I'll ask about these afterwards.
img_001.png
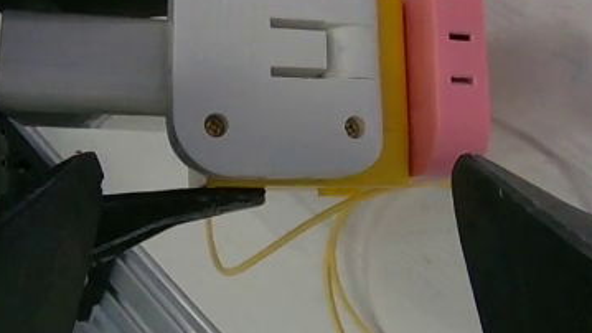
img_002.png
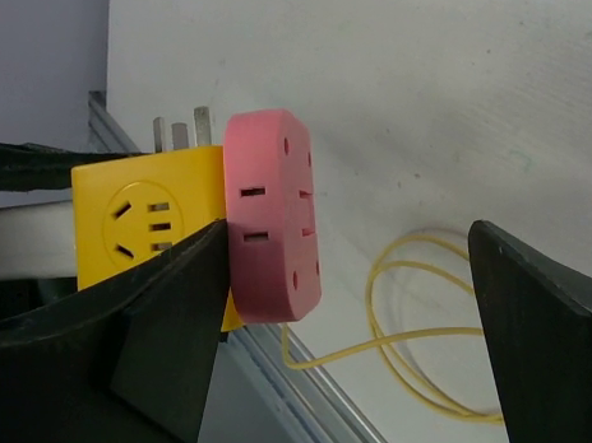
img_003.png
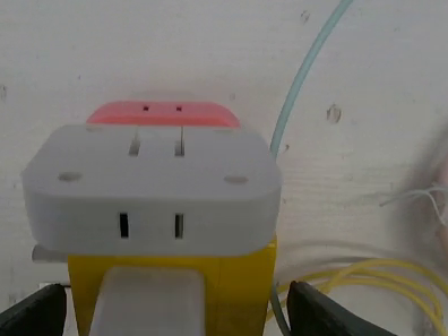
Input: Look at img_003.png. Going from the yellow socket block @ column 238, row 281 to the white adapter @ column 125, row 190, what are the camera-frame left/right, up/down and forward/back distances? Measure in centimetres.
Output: 2.8 left, then 2.5 up, then 2.4 back
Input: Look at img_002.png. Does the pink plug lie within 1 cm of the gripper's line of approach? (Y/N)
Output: N
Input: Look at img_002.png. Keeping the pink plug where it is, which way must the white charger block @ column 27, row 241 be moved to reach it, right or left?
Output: right
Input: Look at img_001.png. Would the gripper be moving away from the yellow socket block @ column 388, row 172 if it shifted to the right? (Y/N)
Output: N
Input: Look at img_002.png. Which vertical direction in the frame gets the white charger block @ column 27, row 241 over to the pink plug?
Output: up
